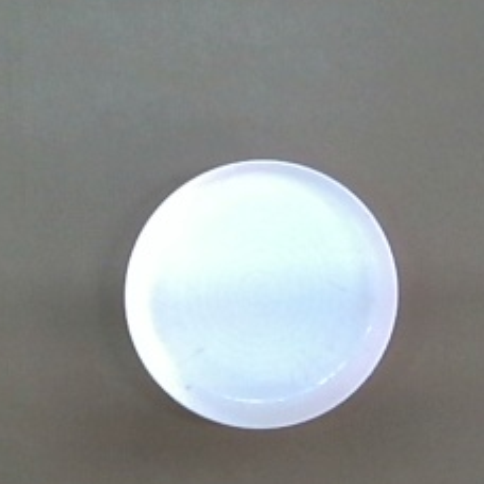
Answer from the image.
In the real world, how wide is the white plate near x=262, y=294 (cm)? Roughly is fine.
approximately 18 cm
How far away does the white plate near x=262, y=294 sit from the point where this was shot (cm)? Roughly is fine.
approximately 57 cm
